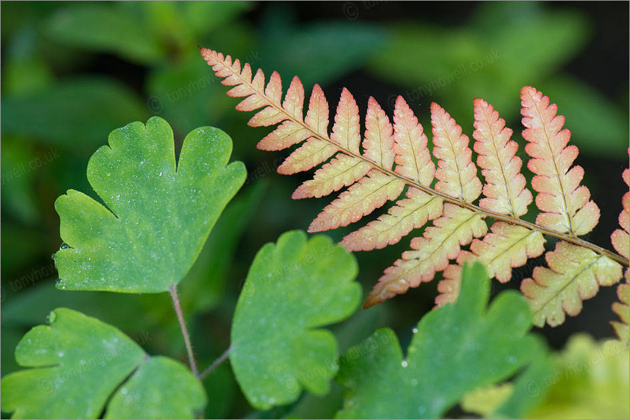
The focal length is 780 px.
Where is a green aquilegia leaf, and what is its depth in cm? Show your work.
Location: (145, 209)
Edges: (60, 287), (224, 133)
Apparent size = sqrt((224 - 60)**2 + (287 - 133)**2) = 225 px
Physical size ~ 4.7 cm
Depth = focal length * physical size / apparent size = 780 * 4.7 / 225 = 16.3 cm
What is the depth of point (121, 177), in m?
0.162
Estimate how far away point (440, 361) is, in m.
0.145
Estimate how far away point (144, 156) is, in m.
0.163
